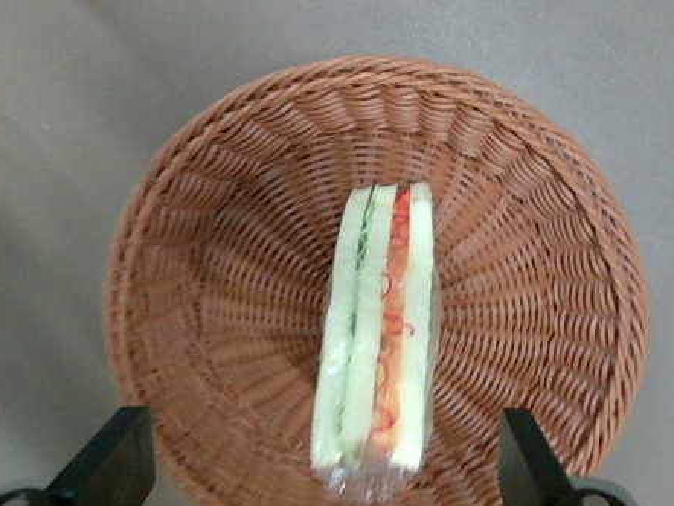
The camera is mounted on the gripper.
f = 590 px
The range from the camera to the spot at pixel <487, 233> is 33.8 centimetres.
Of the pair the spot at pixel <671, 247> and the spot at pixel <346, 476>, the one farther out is the spot at pixel <671, 247>.
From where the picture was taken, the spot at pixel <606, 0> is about 31.4 centimetres away.
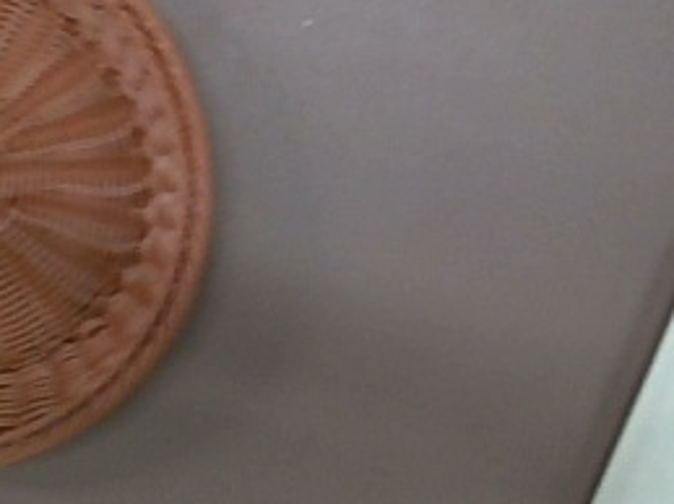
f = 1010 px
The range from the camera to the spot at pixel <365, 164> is 54.7 centimetres.
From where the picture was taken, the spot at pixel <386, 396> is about 56.9 centimetres away.
